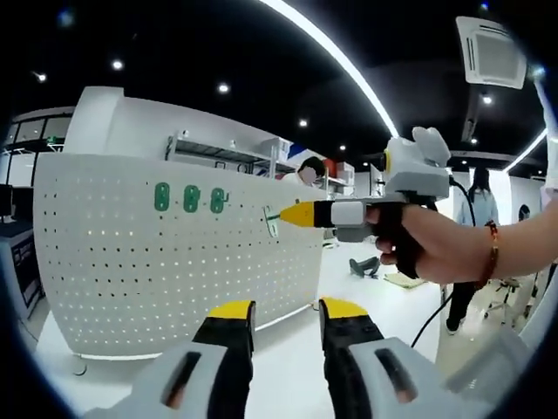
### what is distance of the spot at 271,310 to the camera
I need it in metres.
roughly 0.430 metres

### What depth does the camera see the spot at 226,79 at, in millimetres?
roughly 2173 millimetres

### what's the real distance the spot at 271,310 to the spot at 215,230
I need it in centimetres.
roughly 26.2 centimetres

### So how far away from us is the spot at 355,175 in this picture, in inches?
roughly 210.4 inches

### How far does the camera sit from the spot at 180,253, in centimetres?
roughly 27.3 centimetres

